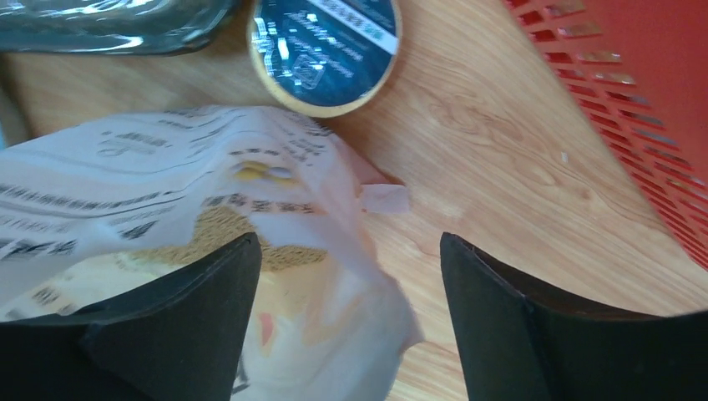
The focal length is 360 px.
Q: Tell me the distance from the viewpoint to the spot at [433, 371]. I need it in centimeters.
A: ~38.1 cm
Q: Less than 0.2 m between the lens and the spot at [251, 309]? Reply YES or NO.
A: YES
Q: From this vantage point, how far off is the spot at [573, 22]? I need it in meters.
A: ~0.189 m
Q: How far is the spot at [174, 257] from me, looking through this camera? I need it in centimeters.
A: ~12.9 cm
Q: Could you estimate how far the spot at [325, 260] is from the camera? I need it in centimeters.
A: ~13.3 cm
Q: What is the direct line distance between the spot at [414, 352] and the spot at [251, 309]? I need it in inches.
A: ~11.4 in
